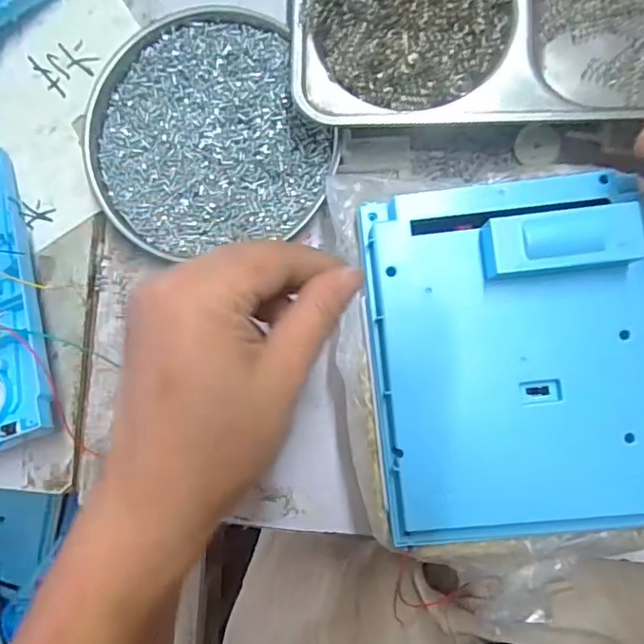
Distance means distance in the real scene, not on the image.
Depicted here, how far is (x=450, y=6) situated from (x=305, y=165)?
103mm

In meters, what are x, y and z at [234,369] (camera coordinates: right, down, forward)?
(-0.030, 0.016, 0.184)

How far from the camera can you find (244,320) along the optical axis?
0.194 meters

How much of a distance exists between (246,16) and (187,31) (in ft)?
0.109

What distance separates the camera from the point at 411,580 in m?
0.383

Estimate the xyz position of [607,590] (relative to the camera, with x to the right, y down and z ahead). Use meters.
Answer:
(0.176, 0.166, 0.339)

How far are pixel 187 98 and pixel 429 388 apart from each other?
0.684 ft

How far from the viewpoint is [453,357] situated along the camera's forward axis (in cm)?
24.6

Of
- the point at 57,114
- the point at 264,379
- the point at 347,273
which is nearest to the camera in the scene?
the point at 264,379

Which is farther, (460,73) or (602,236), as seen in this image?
(460,73)

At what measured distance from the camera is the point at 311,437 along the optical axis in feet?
0.996

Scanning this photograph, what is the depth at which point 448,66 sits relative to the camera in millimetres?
278

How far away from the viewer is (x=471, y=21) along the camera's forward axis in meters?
0.280

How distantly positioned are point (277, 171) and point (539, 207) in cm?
13.7

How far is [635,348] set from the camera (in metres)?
0.243

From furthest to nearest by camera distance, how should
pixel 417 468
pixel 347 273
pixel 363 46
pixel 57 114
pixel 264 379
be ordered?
pixel 57 114 → pixel 363 46 → pixel 417 468 → pixel 347 273 → pixel 264 379

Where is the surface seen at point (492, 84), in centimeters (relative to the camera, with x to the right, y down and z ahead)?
(8.4, -11.7, 27.9)

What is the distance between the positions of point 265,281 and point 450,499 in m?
0.128

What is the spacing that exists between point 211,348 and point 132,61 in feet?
0.680

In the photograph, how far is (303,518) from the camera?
0.299 meters

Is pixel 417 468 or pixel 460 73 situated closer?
pixel 417 468

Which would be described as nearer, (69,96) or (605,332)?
(605,332)

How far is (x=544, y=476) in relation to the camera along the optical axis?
24.0cm
